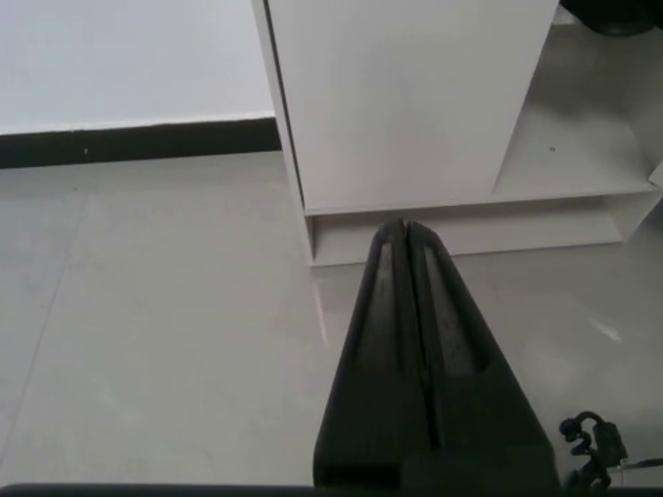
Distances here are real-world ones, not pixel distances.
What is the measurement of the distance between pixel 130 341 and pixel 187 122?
13.09 inches

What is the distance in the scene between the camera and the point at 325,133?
0.433 metres

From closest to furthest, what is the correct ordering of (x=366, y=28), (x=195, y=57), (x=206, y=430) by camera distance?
(x=366, y=28) → (x=206, y=430) → (x=195, y=57)

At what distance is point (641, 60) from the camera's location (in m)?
0.527

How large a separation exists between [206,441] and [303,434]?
10.7cm

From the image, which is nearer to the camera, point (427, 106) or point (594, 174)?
point (427, 106)

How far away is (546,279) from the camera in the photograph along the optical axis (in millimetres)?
608

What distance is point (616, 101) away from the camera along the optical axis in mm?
583

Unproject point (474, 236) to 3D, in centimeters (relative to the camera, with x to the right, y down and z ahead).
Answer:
(20.3, -1.6, 63.2)

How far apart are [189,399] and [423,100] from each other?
1.381ft

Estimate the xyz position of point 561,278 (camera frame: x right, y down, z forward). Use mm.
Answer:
(320, 42, 608)

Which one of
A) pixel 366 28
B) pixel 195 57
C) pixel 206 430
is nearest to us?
pixel 366 28

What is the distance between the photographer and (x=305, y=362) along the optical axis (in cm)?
56.1

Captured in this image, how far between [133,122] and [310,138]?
1.288ft

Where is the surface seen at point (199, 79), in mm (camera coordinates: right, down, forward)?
(-184, -237, 655)

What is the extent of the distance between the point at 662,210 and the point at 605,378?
30.7 cm

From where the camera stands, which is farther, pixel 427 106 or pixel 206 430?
pixel 206 430

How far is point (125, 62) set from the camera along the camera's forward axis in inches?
24.89

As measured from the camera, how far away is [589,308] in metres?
0.583

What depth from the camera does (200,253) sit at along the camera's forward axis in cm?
65.6

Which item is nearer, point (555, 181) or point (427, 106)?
point (427, 106)

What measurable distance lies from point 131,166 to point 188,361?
0.355 metres

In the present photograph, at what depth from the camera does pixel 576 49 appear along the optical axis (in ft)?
2.000
